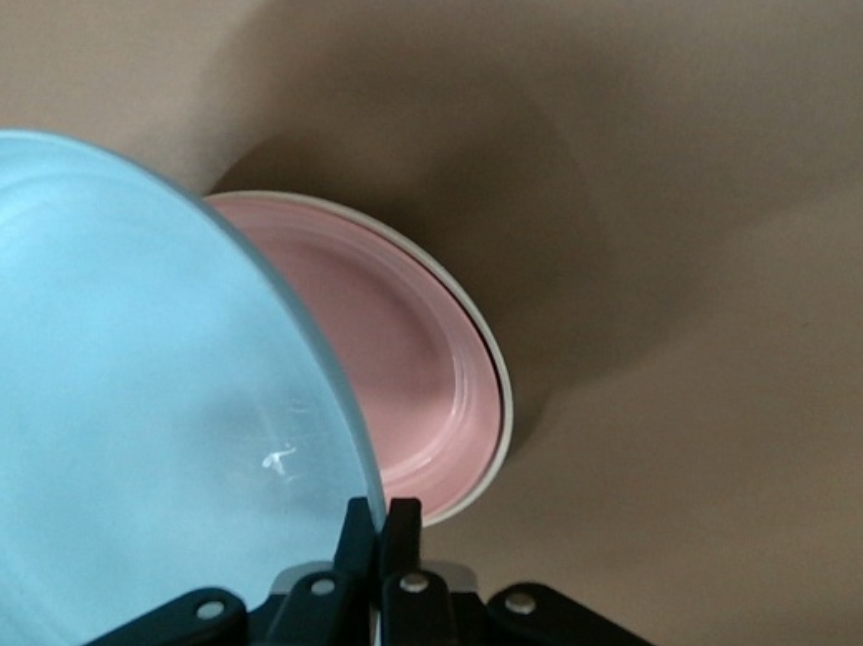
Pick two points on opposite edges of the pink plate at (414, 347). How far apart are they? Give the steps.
Physical span ≈ 14.9 cm
Edge pixels: (307, 198), (484, 488)
Span in the image = √((484 − 307)² + (488 − 198)²) = 340 px
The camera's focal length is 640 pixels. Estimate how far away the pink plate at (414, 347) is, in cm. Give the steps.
Depth = focal length × physical span / span in the image = 640 × 14.9 / 340 = 28.0 cm
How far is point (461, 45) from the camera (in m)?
0.229
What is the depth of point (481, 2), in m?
0.220
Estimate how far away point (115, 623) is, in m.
0.196
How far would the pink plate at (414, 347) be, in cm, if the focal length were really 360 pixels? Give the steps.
Depth = focal length × physical span / span in the image = 360 × 14.9 / 340 = 15.8 cm
